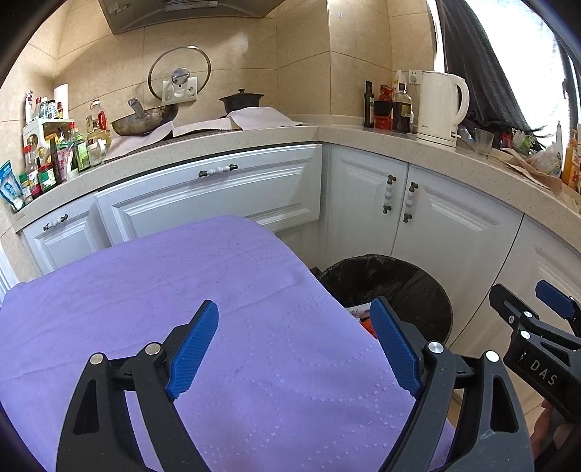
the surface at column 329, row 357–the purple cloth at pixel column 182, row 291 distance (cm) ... 21.9
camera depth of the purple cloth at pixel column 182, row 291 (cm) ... 28.6
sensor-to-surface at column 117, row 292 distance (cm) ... 27.0
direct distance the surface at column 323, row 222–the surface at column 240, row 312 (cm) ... 74.4
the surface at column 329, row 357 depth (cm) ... 20.3
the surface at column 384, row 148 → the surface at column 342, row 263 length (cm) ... 35.3
